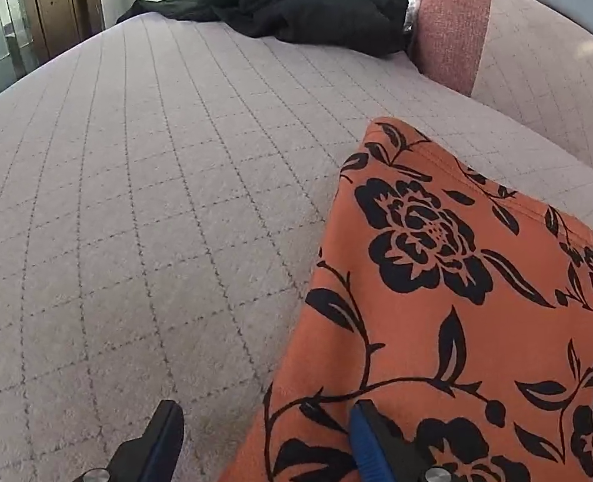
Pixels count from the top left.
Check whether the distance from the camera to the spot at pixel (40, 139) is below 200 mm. no
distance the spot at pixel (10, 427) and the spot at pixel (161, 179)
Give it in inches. about 6 in
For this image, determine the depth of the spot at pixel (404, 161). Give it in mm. about 201 mm
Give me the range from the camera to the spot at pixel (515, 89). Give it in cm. about 43 cm
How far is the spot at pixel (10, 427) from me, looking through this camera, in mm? about 97 mm
